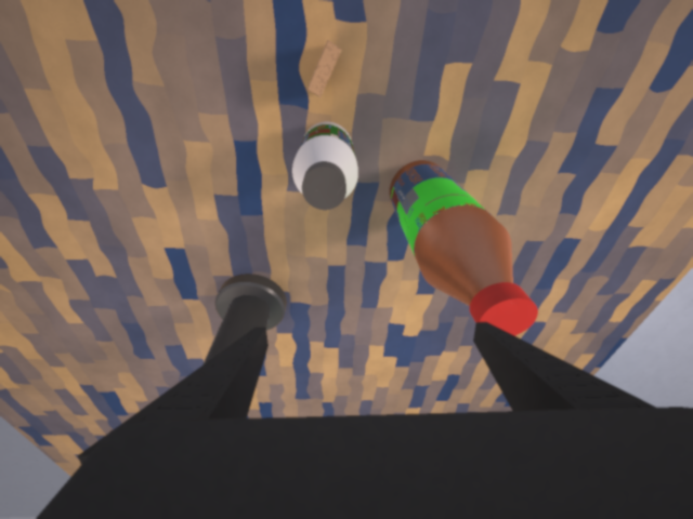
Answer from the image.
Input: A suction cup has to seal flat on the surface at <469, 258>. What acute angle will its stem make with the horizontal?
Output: 25 deg
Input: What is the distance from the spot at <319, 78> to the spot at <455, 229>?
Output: 5.6 in
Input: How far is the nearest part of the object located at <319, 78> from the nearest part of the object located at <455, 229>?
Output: 4.1 in
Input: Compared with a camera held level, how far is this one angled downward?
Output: 56 deg
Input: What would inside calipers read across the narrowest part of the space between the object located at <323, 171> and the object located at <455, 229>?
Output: 1.9 in
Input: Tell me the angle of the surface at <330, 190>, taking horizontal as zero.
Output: 0 deg
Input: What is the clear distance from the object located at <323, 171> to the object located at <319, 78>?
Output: 0.9 in
